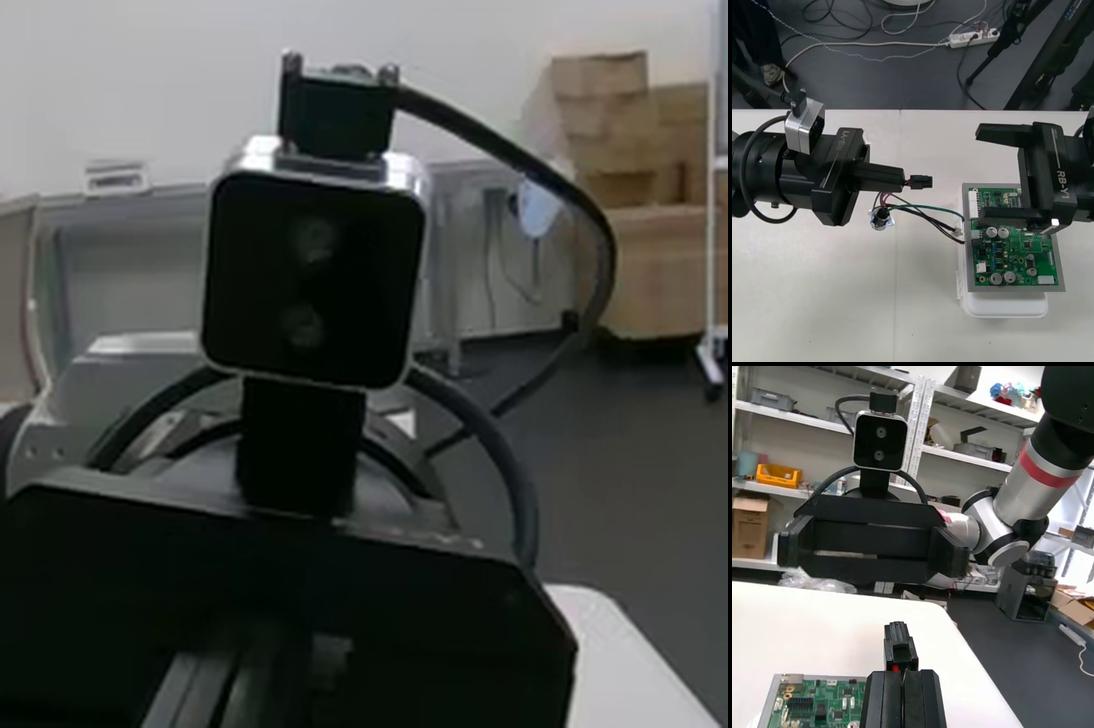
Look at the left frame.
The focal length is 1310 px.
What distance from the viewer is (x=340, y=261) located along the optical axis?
0.820 feet

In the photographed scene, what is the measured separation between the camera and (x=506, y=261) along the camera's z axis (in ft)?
16.619

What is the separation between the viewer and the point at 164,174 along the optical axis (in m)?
4.786

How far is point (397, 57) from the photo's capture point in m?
4.843

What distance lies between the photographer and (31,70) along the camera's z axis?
4671mm

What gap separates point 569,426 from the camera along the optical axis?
434.7 centimetres

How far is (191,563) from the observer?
24.3cm

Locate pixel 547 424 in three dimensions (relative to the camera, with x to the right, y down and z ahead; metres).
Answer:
(0.598, 0.203, 4.403)

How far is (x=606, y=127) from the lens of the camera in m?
4.881

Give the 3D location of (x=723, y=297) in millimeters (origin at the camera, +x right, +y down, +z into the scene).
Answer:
(1297, -235, 4920)

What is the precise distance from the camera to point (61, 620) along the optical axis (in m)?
0.243

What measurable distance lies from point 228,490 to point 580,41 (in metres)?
4.902

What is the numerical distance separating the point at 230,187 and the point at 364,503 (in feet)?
0.252

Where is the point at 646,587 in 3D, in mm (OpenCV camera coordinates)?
(648, 518, 3064)

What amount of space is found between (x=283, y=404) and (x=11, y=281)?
2923 millimetres
